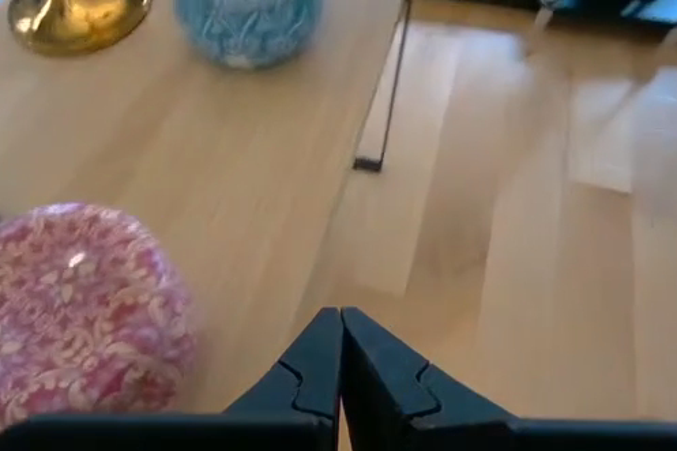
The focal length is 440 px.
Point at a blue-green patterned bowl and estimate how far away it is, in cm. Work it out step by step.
Pixel: (251, 33)
Edges: (187, 34), (312, 34)
Size in the image = 312 − 187 = 125 px
Physical size ≈ 4.8 cm
Distance from the camera = focal length × physical size / size in the image = 440 × 4.8 / 125 = 16.9 cm
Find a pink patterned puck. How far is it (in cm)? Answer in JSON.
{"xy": [51, 329], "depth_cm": 9.3}
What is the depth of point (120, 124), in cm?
17.4
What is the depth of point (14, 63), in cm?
19.5
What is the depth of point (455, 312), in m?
0.281
